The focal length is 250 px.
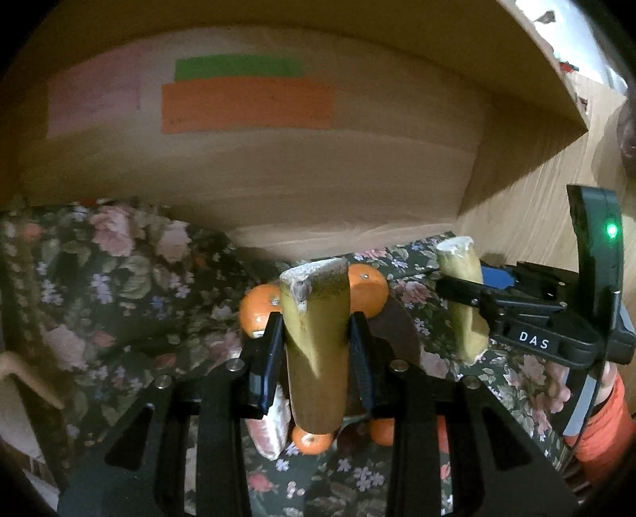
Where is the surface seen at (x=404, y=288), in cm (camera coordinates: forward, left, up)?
(34.0, -12.7, -4.6)

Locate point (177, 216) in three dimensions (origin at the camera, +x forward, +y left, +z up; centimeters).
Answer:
(27.0, 17.6, 5.0)

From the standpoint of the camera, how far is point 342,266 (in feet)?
0.391

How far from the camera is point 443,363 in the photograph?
23.7cm

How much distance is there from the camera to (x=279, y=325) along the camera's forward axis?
0.110m

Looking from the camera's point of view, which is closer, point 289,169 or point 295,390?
point 295,390

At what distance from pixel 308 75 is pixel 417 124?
177 millimetres

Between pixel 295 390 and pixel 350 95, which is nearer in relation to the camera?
pixel 295 390

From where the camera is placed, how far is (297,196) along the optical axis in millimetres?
316

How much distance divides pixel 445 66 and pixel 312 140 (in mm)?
232

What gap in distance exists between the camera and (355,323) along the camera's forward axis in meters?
0.108

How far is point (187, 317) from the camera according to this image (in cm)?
23.0

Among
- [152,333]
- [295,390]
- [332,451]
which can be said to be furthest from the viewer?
[152,333]

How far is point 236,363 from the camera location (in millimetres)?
79

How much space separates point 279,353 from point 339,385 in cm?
3.7

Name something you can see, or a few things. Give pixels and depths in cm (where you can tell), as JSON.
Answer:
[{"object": "beige curved handle", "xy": [16, 370]}, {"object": "peeled pomelo wedge", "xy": [270, 430], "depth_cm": 14.8}]

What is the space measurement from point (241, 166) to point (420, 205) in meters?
0.305

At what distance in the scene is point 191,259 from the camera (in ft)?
0.770
